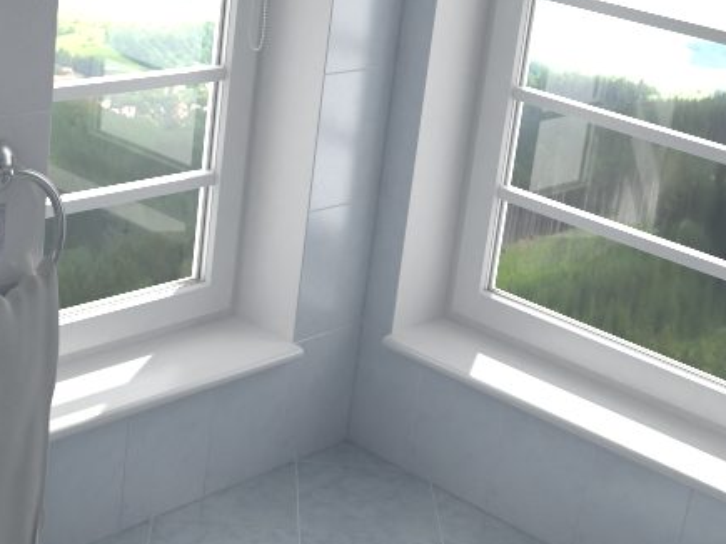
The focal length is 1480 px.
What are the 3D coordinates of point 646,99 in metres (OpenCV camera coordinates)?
(0.64, -0.39, 3.34)

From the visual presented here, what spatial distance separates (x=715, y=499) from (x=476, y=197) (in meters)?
0.96

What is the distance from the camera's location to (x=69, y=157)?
10.3 feet

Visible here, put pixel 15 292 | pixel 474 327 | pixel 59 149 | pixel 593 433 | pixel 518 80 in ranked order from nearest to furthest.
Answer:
pixel 15 292
pixel 59 149
pixel 593 433
pixel 518 80
pixel 474 327

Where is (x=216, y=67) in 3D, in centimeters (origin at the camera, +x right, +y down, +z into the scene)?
(-34, -47, 337)

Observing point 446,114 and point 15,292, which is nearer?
point 15,292

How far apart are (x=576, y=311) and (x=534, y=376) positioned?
186mm

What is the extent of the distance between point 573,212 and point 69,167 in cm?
119

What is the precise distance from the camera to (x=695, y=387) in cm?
338

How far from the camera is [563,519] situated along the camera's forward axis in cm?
346

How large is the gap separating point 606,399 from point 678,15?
0.91 m

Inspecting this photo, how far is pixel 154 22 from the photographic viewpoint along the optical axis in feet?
10.5

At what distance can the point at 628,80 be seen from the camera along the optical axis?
336 centimetres

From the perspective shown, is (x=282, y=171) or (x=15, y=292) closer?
(x=15, y=292)

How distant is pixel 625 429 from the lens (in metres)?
3.35

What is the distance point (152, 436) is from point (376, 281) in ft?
2.37

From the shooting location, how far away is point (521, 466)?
138 inches

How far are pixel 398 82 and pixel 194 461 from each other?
1012 millimetres

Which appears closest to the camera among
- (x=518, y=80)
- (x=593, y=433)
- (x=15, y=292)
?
(x=15, y=292)

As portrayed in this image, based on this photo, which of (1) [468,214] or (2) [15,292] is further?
(1) [468,214]

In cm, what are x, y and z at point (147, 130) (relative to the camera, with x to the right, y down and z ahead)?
(-48, -31, 328)

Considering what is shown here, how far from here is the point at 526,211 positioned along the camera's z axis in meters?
3.62

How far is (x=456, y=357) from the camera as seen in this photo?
3616mm
